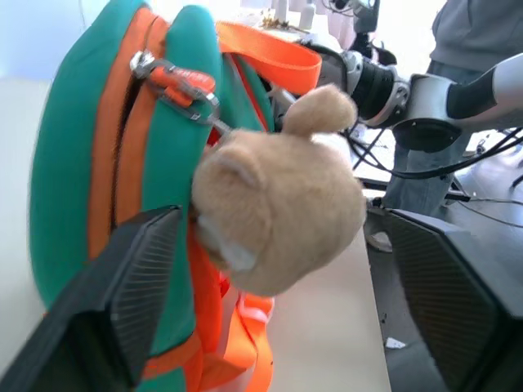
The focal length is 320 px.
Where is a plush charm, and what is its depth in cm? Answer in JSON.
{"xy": [279, 200], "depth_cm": 11.6}
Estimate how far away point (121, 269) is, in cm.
6.3
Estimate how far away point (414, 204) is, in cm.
113.8
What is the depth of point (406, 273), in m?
0.090
